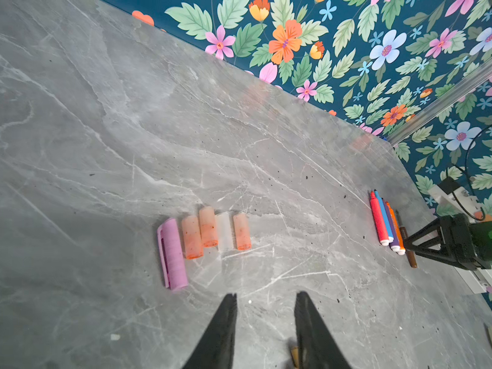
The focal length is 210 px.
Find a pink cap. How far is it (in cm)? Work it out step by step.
Location: (168, 232)
Edges: (165, 221), (177, 289)
Span in the image = sqrt((177 - 165)**2 + (289 - 221)**2) = 69 px
Real span ~ 5.6 cm
Depth = focal length * real span / span in the image = 210 * 5.6 / 69 = 17.0 cm
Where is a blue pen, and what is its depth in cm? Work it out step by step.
Location: (383, 208)
Edges: (377, 192), (392, 241)
Span in the image = sqrt((392 - 377)**2 + (241 - 192)**2) = 51 px
Real span ~ 10.9 cm
Depth = focal length * real span / span in the image = 210 * 10.9 / 51 = 44.9 cm
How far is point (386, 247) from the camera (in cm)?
39.9
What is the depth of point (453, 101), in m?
0.68
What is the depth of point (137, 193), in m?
0.20
